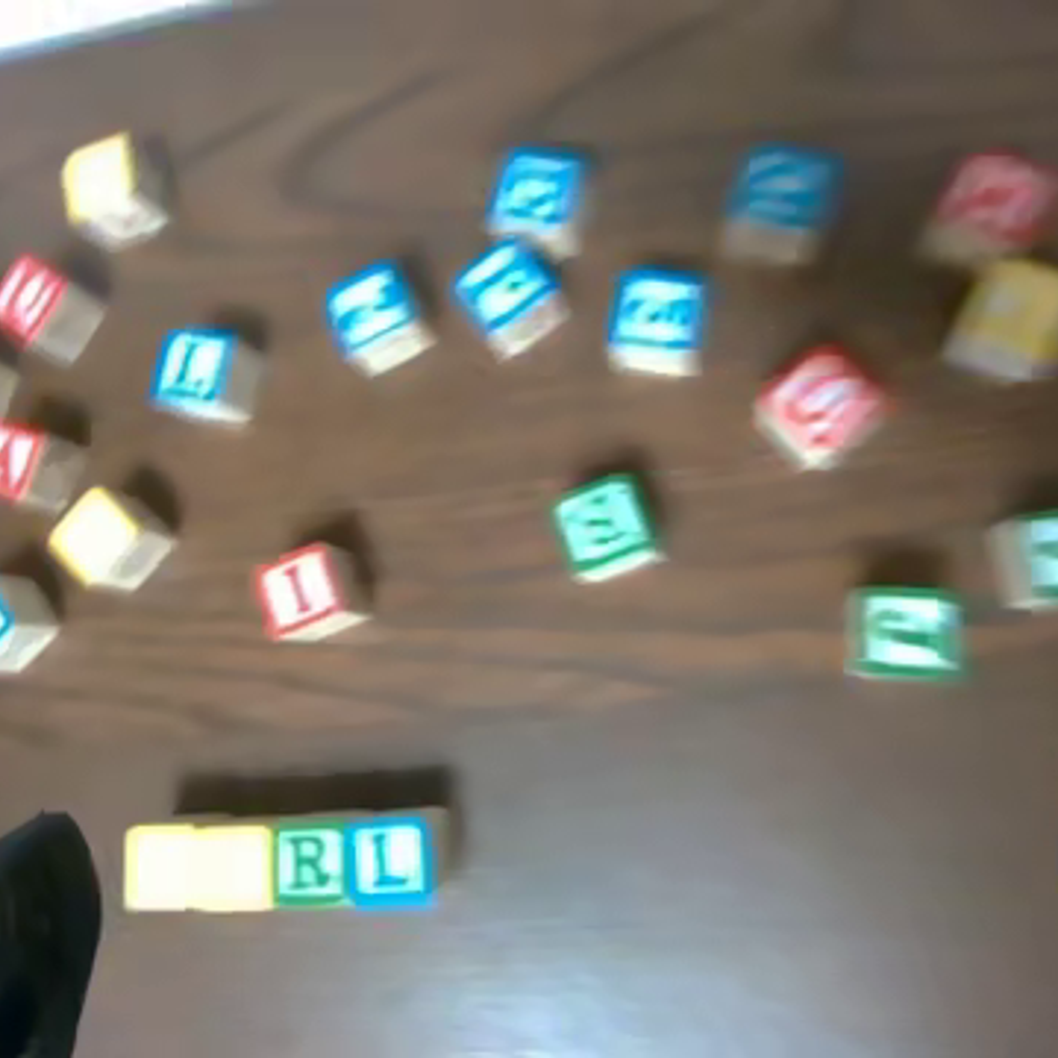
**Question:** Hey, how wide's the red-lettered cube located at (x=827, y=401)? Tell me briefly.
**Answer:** Width-wise, the red-lettered cube located at (x=827, y=401) comes in at 0.041 metres.

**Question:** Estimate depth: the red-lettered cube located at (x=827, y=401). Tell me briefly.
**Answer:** In this image, the depth of the red-lettered cube located at (x=827, y=401) is roughly 0.341 metres.

